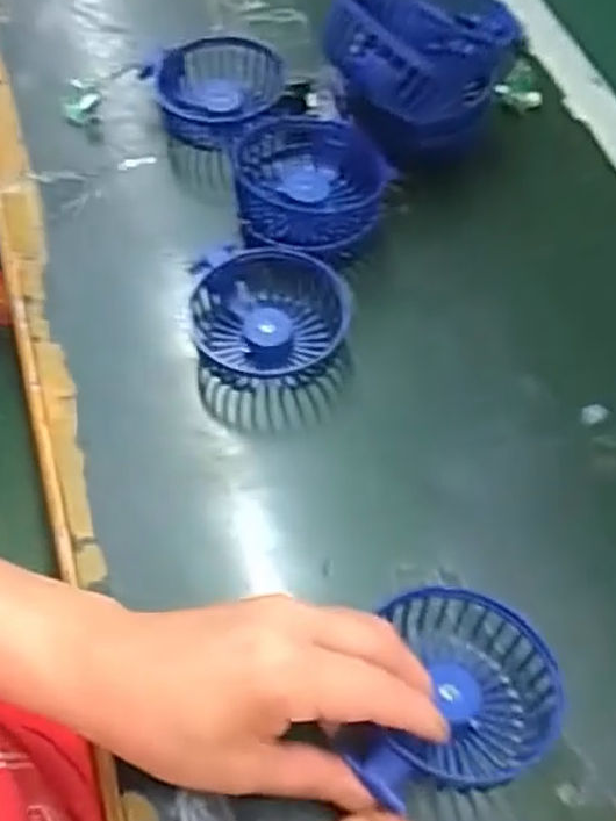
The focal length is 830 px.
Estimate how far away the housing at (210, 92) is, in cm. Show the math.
Opposite edges: (152, 85), (286, 85)
Physical span ≈ 9.4 cm
Span in pixels = 286 - 152 = 134 px
Depth = focal length × physical span / span in pixels = 830 × 9.4 / 134 = 58.2 cm
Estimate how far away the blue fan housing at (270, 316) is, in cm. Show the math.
Opposite edges: (189, 315), (351, 315)
Physical span ≈ 9.5 cm
Span in pixels = 351 - 189 = 162 px
Depth = focal length × physical span / span in pixels = 830 × 9.5 / 162 = 48.7 cm
